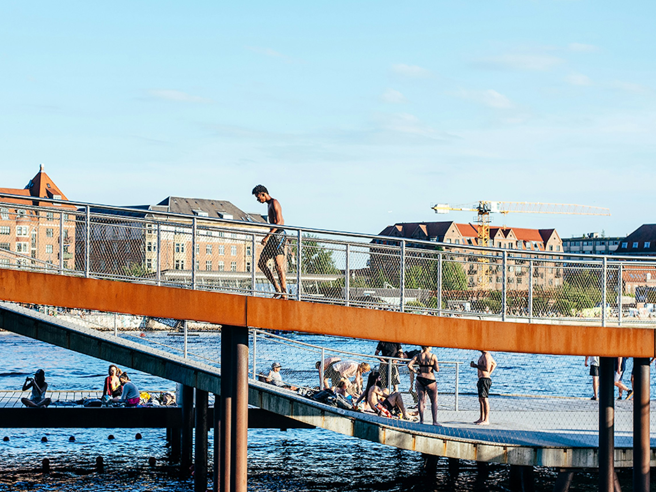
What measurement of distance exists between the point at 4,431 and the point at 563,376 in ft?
172

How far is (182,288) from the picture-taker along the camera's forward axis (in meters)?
17.7

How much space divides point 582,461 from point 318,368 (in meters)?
5.53

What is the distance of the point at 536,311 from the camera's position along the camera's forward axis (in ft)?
63.9

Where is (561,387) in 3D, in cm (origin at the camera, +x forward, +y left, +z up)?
(6814, -1470, -894)

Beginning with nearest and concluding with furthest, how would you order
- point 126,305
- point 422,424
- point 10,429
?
point 126,305 < point 422,424 < point 10,429

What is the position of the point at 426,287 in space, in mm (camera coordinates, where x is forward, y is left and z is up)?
(18741, -1726, -729)

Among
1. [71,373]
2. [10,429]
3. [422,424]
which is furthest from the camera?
[71,373]

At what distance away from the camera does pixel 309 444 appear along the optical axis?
33.6 m

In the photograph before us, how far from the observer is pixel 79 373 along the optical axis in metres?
72.1

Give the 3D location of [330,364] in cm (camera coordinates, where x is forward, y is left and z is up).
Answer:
(2287, -4, -255)

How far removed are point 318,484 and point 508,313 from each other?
30.2 ft

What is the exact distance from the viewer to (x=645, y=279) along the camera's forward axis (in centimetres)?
2017

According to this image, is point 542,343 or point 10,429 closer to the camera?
point 542,343

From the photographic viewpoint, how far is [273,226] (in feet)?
58.0

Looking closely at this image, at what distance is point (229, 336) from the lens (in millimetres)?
17976

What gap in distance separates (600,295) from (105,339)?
29.6ft

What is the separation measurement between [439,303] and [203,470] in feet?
26.2

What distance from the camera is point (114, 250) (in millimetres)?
17649

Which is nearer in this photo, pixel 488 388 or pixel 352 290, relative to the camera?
pixel 352 290

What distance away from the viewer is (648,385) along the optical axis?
63.7ft

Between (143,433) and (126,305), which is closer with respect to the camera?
(126,305)

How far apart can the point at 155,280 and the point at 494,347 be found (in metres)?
6.08
